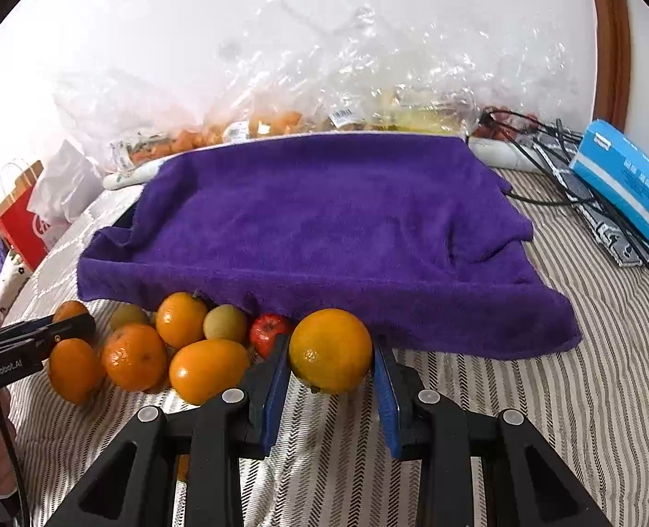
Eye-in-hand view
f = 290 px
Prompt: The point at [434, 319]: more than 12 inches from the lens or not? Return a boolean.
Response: false

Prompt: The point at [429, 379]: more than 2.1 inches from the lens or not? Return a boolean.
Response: true

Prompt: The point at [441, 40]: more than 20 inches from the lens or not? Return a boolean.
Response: false

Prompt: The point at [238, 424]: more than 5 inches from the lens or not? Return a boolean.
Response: false

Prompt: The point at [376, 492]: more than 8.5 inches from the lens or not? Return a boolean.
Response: false

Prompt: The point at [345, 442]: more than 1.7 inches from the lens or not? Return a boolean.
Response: true

